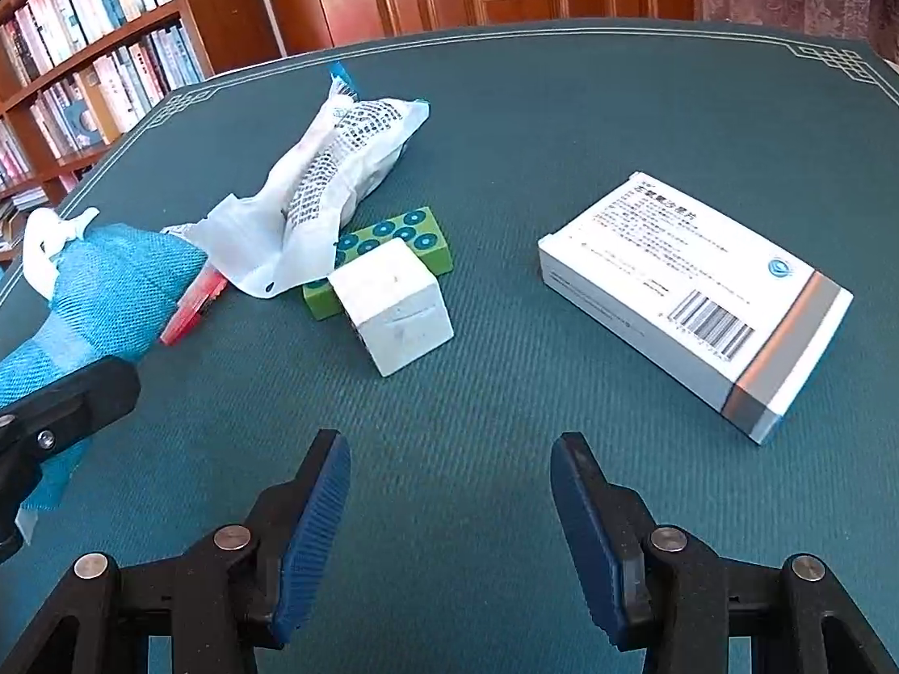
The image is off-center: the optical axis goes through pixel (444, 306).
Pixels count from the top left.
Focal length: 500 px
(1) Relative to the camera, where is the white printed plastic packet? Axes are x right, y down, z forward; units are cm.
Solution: (-7.8, -3.2, 21.2)
